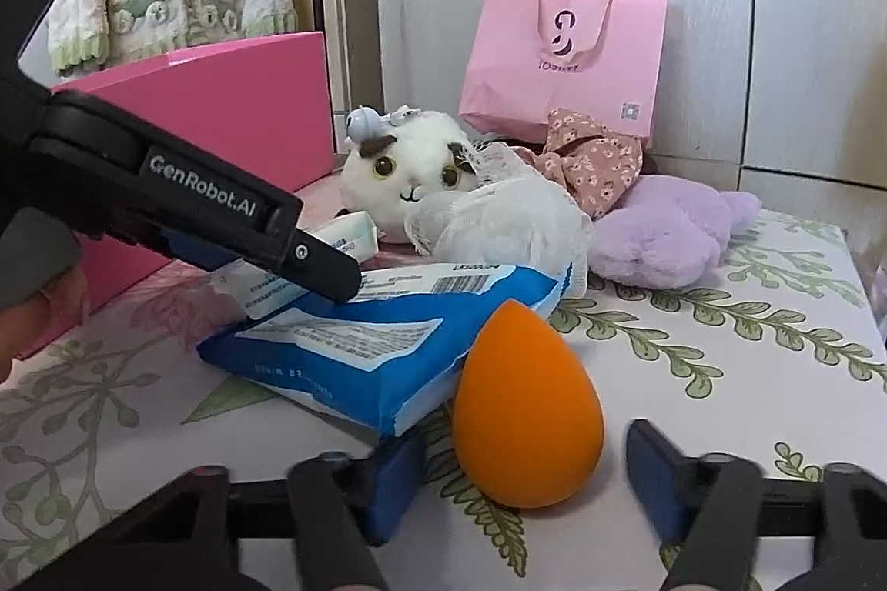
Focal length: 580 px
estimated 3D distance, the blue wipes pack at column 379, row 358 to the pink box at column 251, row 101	10.2 in
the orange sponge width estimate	1.5 in
